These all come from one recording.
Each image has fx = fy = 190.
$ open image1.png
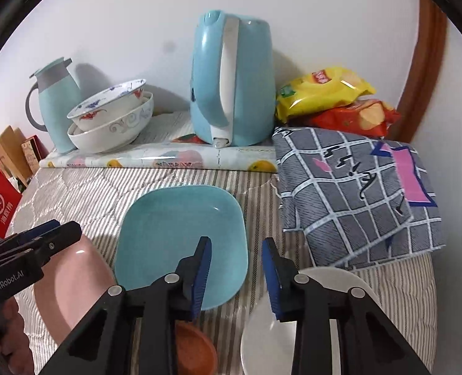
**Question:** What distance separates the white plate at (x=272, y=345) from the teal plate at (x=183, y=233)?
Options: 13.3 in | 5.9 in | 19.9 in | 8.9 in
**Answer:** 5.9 in

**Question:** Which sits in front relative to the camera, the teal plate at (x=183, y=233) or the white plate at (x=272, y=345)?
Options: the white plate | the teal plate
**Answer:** the white plate

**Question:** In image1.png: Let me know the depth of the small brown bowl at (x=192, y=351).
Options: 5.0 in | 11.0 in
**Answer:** 5.0 in

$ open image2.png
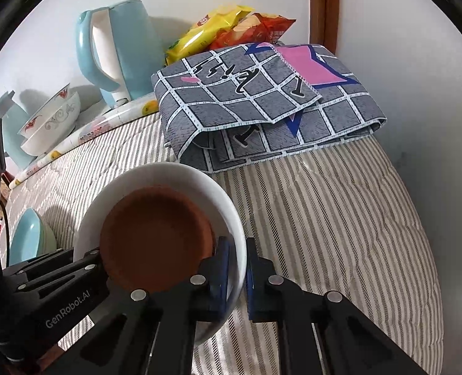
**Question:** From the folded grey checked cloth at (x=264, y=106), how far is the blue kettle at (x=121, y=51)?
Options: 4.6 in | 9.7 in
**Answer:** 9.7 in

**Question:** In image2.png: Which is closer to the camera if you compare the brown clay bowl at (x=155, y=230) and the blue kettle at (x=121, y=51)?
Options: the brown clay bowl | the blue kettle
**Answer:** the brown clay bowl

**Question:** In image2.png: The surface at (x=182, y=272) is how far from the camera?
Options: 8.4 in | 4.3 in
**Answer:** 4.3 in

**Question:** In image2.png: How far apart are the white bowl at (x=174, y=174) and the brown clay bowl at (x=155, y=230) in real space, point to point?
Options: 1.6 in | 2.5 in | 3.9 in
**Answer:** 1.6 in

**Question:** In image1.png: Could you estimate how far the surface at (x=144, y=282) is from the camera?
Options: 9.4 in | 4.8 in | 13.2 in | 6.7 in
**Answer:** 6.7 in

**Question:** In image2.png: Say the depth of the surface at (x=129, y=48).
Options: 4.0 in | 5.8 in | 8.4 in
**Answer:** 8.4 in

